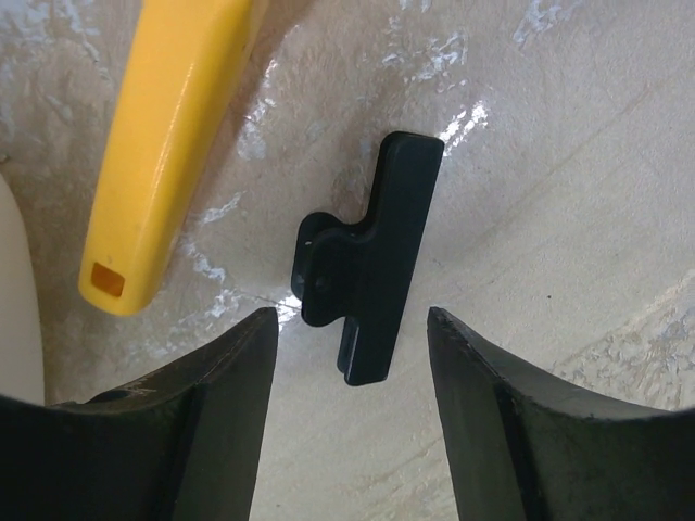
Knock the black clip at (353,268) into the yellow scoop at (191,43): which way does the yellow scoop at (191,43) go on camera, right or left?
Left.

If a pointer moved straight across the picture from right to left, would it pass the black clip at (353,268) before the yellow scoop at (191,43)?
Yes.

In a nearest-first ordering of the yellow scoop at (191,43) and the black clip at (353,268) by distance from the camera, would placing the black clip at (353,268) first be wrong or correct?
Wrong.

